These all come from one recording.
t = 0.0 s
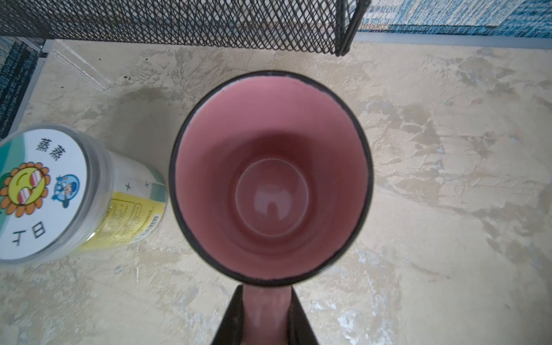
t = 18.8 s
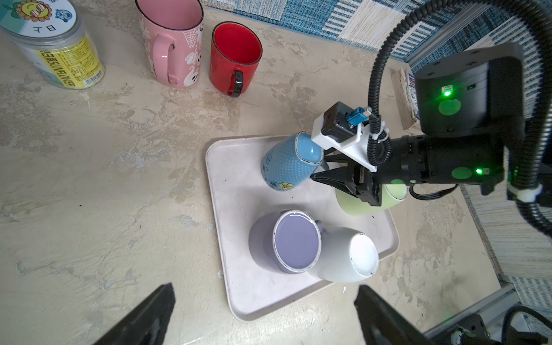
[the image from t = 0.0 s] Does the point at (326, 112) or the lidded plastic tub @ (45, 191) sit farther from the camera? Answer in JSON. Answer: {"value": "lidded plastic tub @ (45, 191)"}
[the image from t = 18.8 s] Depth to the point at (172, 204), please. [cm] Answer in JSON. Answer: {"value_cm": 29.8}
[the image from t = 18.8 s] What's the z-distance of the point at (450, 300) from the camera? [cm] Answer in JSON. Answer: {"value_cm": 43.7}
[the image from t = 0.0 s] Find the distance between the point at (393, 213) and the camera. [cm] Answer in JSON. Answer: {"value_cm": 18.6}
